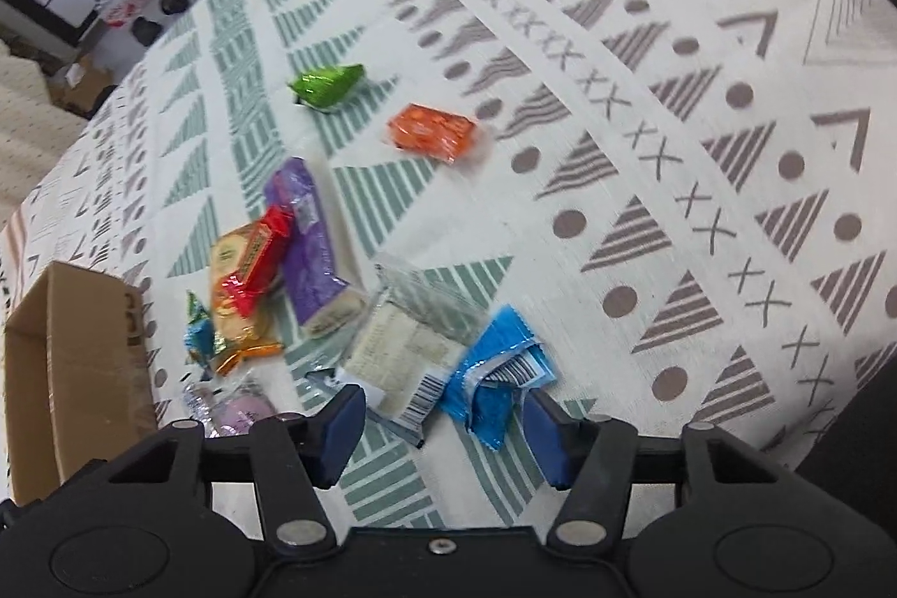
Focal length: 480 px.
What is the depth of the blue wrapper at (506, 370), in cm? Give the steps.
Physical size ≈ 5.9 cm
Endpoints: (462, 426), (535, 335)
Size in pixels = √((535 - 462)² + (426 - 335)²) = 117 px
Distance = focal length · physical size / size in pixels = 480 · 5.9 / 117 = 24.2 cm
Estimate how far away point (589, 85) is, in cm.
25.5
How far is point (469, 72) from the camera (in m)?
0.296
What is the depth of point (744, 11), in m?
0.218
